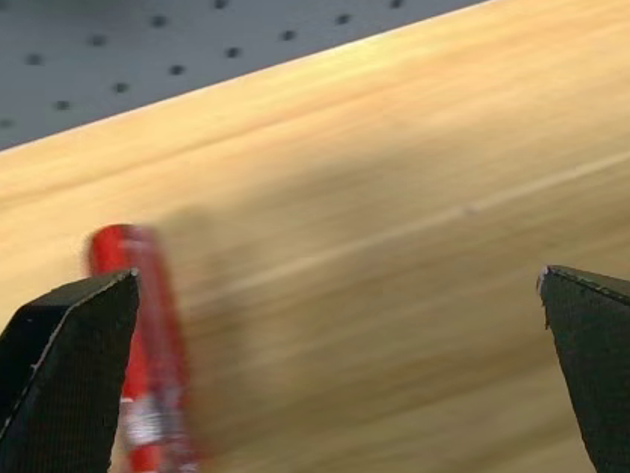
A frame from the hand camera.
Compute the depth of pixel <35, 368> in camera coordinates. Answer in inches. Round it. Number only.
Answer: 3
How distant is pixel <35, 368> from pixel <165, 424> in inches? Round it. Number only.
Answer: 4
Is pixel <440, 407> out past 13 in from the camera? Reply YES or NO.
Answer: NO.
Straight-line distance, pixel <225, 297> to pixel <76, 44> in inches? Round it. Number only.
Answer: 4
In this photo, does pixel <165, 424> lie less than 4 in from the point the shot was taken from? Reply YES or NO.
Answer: NO.
